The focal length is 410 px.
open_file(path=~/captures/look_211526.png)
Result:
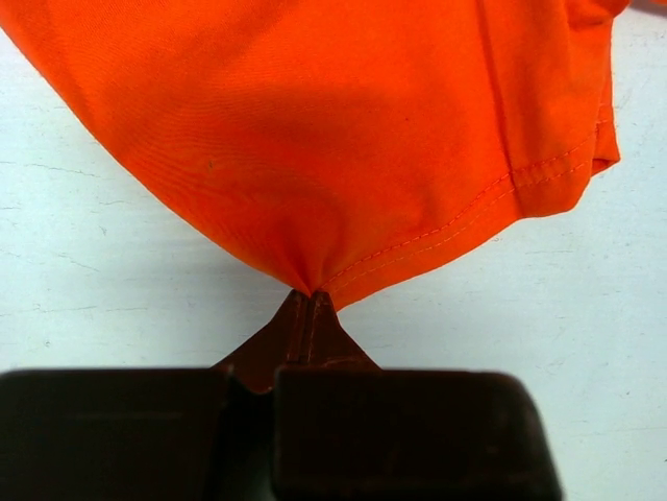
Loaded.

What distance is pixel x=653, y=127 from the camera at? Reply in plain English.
It's roughly 14.8 cm from the lens.

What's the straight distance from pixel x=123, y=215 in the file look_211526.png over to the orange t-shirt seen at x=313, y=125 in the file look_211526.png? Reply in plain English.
That's roughly 7.5 cm.

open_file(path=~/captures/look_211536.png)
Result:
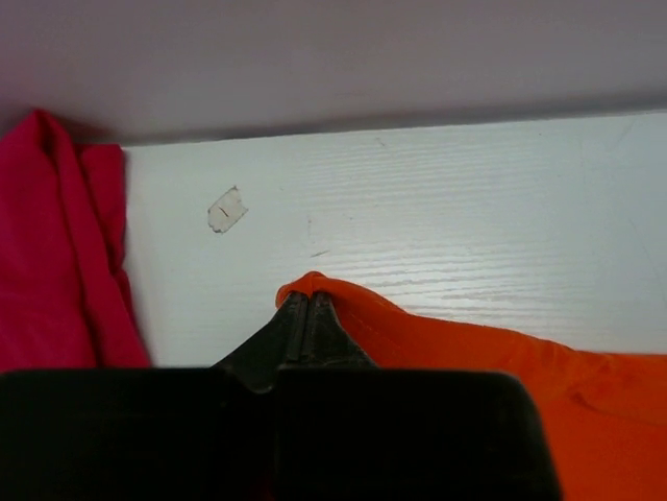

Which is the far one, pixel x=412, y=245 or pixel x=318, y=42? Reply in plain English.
Pixel x=412, y=245 is deeper.

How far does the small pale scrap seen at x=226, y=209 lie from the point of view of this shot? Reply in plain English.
It's 27.3 cm away.

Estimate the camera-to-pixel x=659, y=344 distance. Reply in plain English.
About 22.4 cm from the camera.

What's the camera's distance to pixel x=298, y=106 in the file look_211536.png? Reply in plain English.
The depth is 25.3 cm.

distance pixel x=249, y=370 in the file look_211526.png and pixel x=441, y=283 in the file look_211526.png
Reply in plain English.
That's roughly 10.9 cm.

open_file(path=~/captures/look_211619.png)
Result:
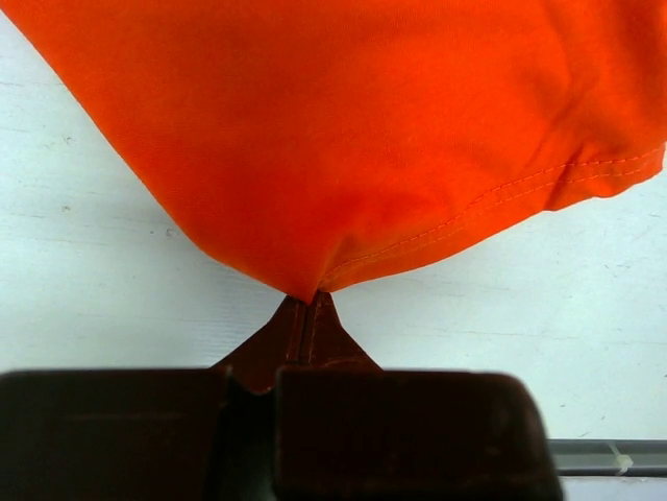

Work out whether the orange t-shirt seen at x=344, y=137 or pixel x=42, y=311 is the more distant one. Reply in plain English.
Pixel x=42, y=311 is deeper.

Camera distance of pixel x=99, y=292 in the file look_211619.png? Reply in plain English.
16.0 cm.

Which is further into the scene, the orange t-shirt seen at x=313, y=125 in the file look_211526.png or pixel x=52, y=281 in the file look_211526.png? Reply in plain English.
Looks like pixel x=52, y=281 in the file look_211526.png.

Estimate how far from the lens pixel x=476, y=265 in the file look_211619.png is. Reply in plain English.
17.1 cm.

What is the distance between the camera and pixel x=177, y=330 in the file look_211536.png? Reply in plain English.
That's 26.4 cm.

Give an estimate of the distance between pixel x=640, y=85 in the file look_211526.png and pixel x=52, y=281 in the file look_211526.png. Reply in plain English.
Looks like 22.6 cm.

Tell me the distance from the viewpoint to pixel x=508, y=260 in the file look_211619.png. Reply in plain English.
Depth: 17.1 cm.

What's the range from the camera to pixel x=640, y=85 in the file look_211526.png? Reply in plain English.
Approximately 14.2 cm.

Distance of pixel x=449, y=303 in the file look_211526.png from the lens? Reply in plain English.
17.1 cm or so.

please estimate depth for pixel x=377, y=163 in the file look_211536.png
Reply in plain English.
26.3 cm or so.

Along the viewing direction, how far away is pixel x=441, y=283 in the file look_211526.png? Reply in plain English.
Estimated at 16.7 cm.

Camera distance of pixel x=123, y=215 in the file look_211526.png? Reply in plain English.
Pixel x=123, y=215 in the file look_211526.png sits about 14.7 cm away.

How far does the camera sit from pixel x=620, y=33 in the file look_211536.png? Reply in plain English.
Pixel x=620, y=33 in the file look_211536.png sits about 18.9 cm away.

